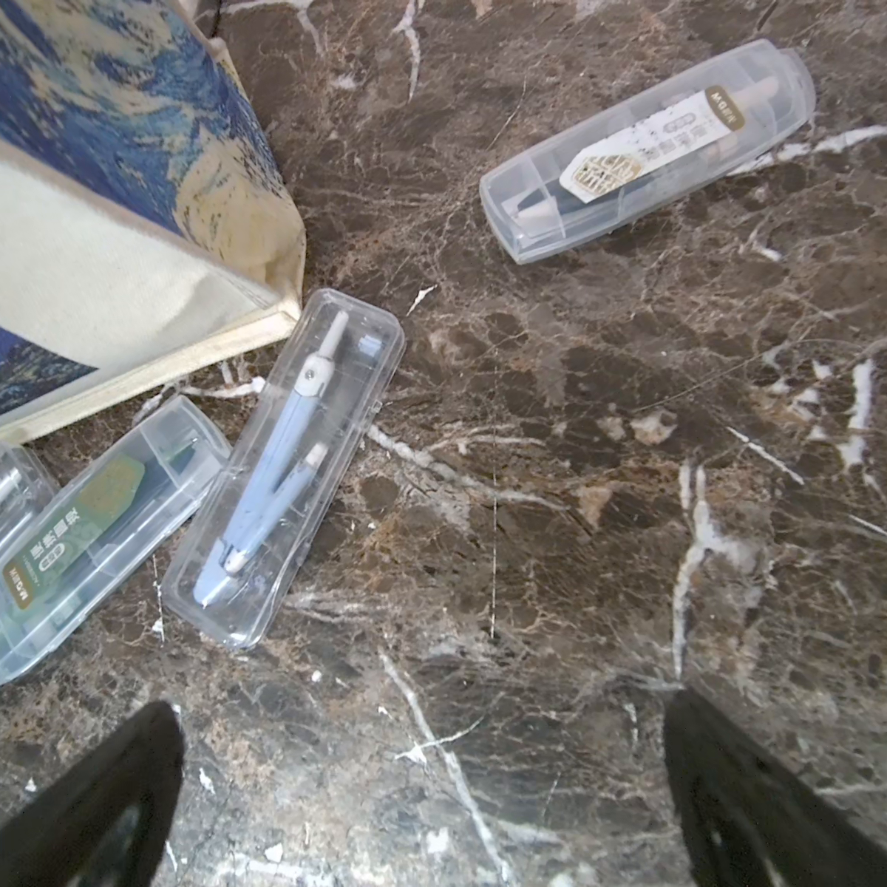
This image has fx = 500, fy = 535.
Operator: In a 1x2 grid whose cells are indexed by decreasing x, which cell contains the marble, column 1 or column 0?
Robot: Column 0.
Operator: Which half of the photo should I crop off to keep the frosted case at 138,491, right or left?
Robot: Right.
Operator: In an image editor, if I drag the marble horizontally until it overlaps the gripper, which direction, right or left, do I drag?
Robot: Left.
